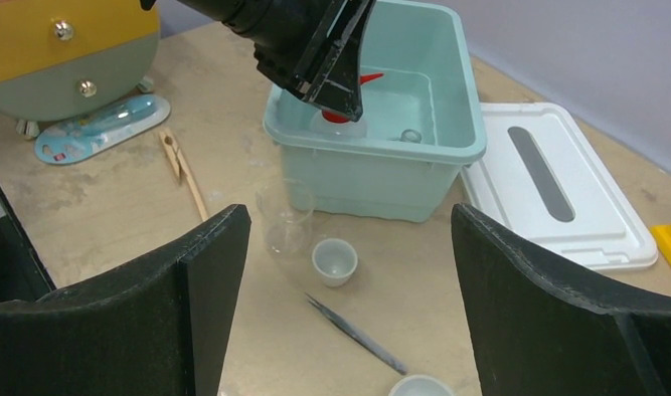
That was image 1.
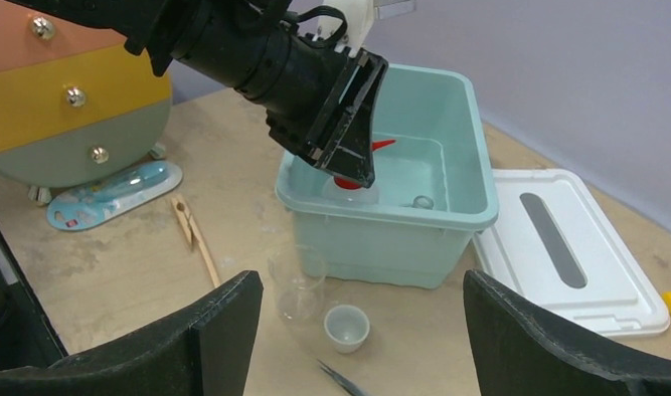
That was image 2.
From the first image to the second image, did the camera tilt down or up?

up

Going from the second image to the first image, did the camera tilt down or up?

down

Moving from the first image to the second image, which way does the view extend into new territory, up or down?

up

